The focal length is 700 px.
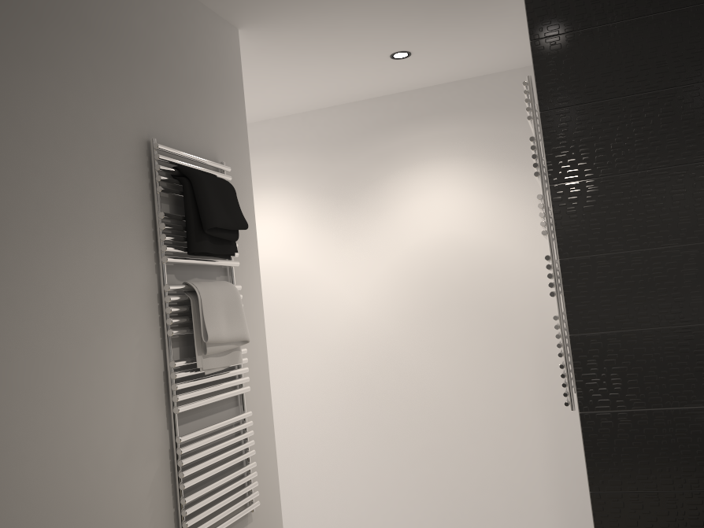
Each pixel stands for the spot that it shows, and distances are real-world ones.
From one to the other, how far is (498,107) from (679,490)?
2.20m

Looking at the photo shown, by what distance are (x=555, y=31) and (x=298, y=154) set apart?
6.49 ft

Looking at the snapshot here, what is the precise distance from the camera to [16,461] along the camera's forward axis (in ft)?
5.20

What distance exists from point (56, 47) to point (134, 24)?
0.41 m

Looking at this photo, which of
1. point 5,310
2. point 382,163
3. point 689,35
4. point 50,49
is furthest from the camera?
point 382,163

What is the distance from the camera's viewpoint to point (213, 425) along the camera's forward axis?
7.61 feet

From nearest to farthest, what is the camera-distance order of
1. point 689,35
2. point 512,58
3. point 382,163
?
1. point 689,35
2. point 512,58
3. point 382,163

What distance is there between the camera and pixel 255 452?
2.56 m

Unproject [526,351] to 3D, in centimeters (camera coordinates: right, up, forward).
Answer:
(94, -47, 377)

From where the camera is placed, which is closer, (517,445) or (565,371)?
(565,371)

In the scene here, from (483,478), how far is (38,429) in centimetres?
272

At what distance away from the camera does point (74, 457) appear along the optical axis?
1.76 meters

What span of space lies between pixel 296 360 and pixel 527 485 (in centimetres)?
147

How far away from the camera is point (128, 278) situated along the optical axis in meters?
2.04

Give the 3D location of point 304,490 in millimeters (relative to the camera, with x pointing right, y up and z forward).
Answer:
(-282, -1338, 4164)

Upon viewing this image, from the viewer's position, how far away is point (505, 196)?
151 inches

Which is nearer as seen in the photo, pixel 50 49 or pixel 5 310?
pixel 5 310

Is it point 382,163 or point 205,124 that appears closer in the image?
point 205,124

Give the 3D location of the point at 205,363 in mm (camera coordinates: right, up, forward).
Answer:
(-472, -320, 2261)

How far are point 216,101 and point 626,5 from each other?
1568mm

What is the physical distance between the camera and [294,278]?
423 cm

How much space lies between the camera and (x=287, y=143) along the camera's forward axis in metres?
4.27

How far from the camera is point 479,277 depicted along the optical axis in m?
3.87
